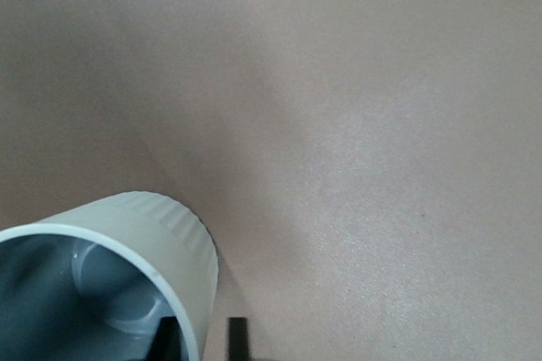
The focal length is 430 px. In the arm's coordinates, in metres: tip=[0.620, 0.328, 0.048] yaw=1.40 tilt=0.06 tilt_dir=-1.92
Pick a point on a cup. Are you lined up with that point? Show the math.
Cup: pixel (65, 295)
Going straight down, the gripper lands at: (204, 339)
Error right in the image ≈ -0.072 m
Error up in the image ≈ 0.003 m
Image right, in the arm's axes = (cos(yaw), sin(yaw)) = (cos(1.40), sin(1.40)) = (0.170, 0.985)
Image up, in the arm's axes = (-sin(yaw), cos(yaw)) = (-0.985, 0.170)
Move = error right · image right + error up · image up = -0.072 · (0.170, 0.985) + 0.003 · (-0.985, 0.170) = (-0.015, -0.070) m
Target = tip + move = (0.620, 0.328) + (-0.015, -0.070) = (0.605, 0.258) m
Distance to move = √((-0.015)² + (-0.070)²) = 0.072 m
Lined up (within 0.02 m)? 0.072 ≥ 0.02, so no
